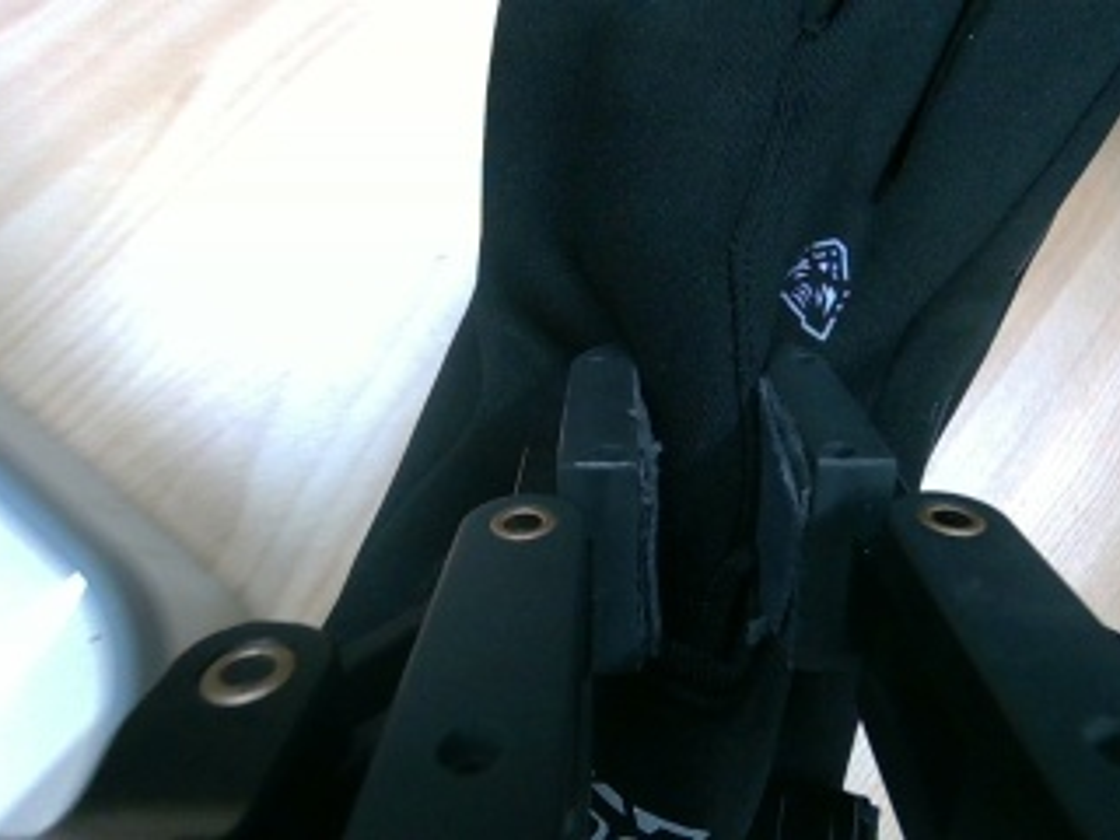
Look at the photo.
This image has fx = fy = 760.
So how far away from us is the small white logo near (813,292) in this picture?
110 mm
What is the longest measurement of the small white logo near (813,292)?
14 mm
